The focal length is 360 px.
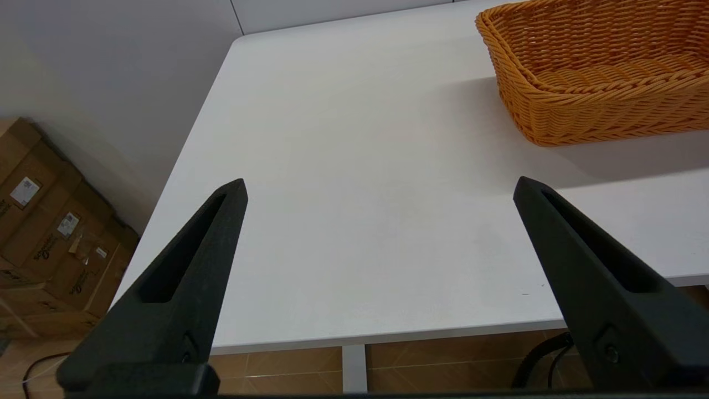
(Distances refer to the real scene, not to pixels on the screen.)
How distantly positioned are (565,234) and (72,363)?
10.9 cm

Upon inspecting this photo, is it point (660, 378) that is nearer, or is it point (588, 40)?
point (660, 378)

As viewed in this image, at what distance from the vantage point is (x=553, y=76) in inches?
17.94

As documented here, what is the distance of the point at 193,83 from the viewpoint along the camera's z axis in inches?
28.89

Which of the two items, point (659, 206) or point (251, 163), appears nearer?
point (659, 206)

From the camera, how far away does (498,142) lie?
0.396 metres

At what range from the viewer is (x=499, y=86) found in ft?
1.370

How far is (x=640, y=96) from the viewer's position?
31.6 cm

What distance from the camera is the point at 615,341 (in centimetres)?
7.3

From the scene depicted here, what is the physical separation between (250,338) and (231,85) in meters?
0.410

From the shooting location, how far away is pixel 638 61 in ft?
1.494

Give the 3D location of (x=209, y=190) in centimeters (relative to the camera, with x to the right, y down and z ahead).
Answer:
(-16.9, -1.6, 40.1)

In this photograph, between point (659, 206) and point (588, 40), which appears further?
point (588, 40)

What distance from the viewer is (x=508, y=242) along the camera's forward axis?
31.2 cm

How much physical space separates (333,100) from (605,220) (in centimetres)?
34.5

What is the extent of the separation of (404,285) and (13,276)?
97.9 cm

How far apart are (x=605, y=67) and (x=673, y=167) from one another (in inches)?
7.10

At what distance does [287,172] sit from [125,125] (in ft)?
2.049

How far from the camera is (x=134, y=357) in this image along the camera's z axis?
61 mm

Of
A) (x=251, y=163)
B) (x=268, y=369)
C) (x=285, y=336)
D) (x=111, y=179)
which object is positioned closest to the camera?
(x=285, y=336)

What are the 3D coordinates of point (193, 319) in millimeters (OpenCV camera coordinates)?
(-36, 25, 77)

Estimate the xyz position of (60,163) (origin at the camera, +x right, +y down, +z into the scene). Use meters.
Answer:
(-0.757, -0.102, 0.892)

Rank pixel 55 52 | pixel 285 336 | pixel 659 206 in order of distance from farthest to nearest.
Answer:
1. pixel 55 52
2. pixel 659 206
3. pixel 285 336
